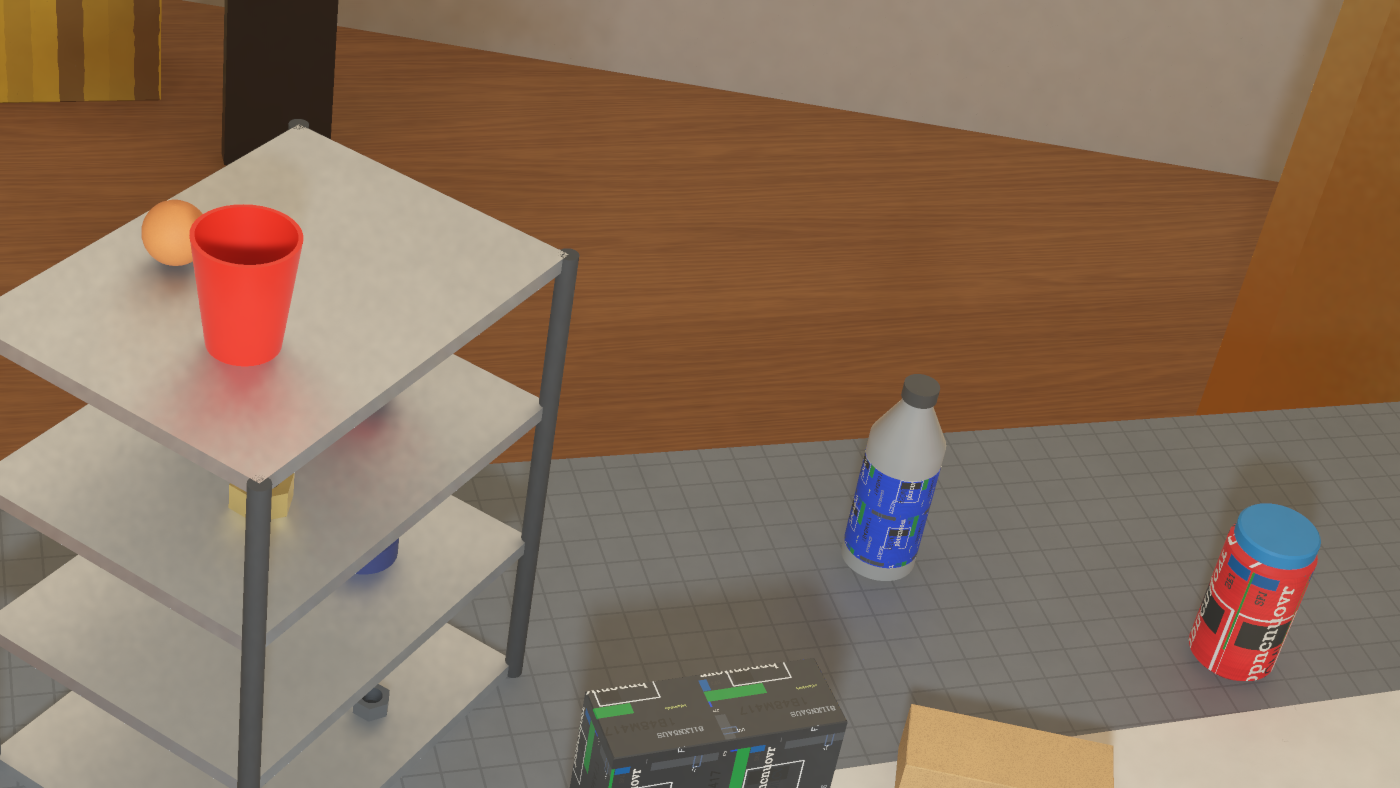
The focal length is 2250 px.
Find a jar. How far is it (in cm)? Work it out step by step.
Pixel: (1255, 592)
Endpoints: (1221, 676), (1288, 508)
Span in pixels = √((1288 − 1221)² + (676 − 508)²) = 181 px
Physical span ≈ 15.4 cm
Depth = focal length × physical span ÷ span in pixels = 2250 × 15.4 ÷ 181 = 191.4 cm
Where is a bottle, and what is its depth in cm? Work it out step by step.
Pixel: (896, 485)
Endpoints: (861, 467), (935, 486)
Span in pixels = √((935 − 861)² + (486 − 467)²) = 76 px
Physical span ≈ 6.4 cm
Depth = focal length × physical span ÷ span in pixels = 2250 × 6.4 ÷ 76 = 189.5 cm
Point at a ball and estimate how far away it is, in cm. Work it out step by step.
Pixel: (169, 231)
Endpoints: (163, 263), (175, 200)
Span in pixels = √((175 − 163)² + (263 − 200)²) = 64 px
Physical span ≈ 4.2 cm
Depth = focal length × physical span ÷ span in pixels = 2250 × 4.2 ÷ 64 = 147.7 cm
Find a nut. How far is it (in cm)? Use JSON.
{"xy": [373, 708], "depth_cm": 169.8}
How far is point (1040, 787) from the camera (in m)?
1.70
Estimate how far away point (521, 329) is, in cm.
351.0
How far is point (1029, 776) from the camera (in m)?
1.71
